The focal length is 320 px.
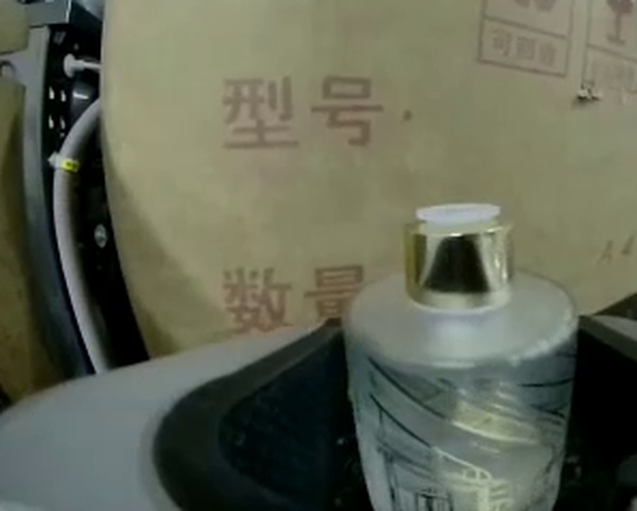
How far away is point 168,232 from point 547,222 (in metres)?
0.174

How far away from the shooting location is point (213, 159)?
121 millimetres

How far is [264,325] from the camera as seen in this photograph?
154mm

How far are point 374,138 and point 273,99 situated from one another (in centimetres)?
3.9

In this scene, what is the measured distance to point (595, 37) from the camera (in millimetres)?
91

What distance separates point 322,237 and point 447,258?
0.226 feet

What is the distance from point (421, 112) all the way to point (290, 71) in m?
0.051

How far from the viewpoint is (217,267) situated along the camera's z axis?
14.1 cm

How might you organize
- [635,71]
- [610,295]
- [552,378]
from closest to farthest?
[552,378] < [635,71] < [610,295]

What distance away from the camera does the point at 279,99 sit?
0.111 m

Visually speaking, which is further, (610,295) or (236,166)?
(610,295)

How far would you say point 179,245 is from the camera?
13.6 cm

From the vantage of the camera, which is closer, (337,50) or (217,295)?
(337,50)

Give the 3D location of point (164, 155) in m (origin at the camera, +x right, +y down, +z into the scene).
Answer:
(-0.058, -0.033, 0.120)

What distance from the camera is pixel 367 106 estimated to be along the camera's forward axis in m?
0.111

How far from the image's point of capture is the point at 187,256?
138 millimetres

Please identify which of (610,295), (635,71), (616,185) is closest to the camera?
(635,71)

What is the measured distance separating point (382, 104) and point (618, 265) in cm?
19.5

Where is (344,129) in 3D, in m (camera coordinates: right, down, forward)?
(0.008, -0.046, 0.115)

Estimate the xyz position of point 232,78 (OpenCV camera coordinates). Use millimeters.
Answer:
(-33, -59, 108)

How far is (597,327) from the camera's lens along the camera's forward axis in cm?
6.3

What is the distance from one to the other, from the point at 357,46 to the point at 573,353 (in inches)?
4.71
